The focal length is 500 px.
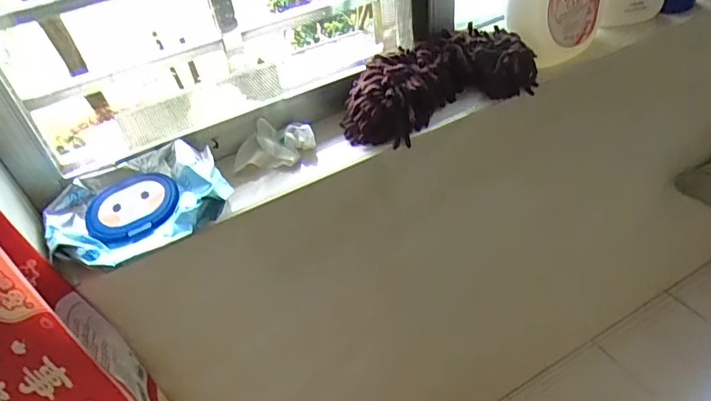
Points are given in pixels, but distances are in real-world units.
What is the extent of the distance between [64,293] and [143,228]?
98 mm

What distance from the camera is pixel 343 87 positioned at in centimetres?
66.6

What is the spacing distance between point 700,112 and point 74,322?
3.883ft

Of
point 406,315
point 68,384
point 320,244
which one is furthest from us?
point 406,315

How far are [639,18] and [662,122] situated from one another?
32.5cm

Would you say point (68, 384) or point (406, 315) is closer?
point (68, 384)

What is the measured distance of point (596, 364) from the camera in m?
1.417

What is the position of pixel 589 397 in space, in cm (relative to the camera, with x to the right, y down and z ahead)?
(64.1, 53.9, 137.1)

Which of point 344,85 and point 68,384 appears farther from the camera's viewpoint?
point 344,85

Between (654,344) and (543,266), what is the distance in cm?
45.1

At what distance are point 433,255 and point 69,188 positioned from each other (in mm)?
761

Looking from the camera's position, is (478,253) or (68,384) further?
(478,253)

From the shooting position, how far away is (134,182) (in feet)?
1.910

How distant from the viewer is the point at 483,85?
0.690 m

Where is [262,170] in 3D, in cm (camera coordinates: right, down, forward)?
(-11.7, -3.8, 62.8)

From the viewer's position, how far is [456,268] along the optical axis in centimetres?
119.0

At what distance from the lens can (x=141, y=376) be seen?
0.594 meters

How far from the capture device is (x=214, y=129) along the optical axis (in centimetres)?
62.0

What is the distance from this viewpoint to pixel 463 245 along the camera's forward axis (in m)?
1.125

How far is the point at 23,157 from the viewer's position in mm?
534

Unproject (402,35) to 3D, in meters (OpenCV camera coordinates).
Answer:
(0.067, -0.237, 0.717)

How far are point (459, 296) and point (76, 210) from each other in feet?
3.135

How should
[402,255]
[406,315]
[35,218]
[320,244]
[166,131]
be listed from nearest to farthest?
[35,218], [166,131], [320,244], [402,255], [406,315]
